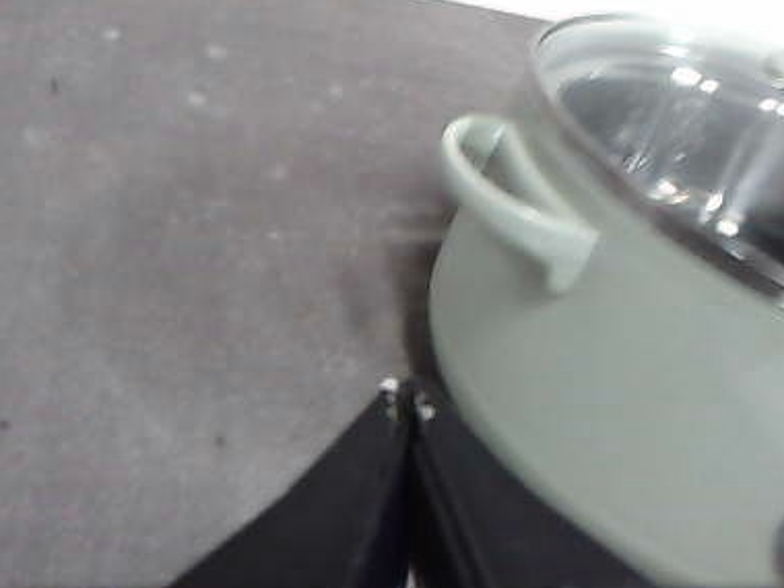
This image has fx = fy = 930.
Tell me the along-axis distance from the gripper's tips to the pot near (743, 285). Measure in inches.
about 5.0 inches
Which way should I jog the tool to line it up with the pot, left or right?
right
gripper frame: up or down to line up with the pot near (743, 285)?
down
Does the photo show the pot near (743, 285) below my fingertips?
no
